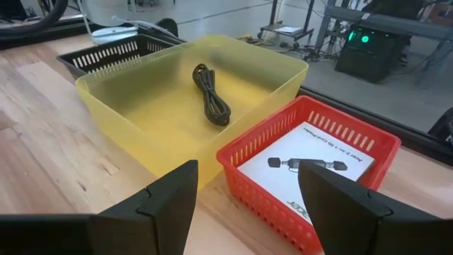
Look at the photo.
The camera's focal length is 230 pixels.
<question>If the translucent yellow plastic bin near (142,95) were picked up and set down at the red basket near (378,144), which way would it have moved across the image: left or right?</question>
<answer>Right</answer>
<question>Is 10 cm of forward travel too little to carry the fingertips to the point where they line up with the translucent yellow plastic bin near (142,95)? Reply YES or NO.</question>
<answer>YES</answer>
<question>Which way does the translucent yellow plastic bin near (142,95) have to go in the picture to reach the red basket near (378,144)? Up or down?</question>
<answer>Down</answer>
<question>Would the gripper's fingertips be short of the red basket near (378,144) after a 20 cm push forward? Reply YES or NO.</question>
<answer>NO</answer>
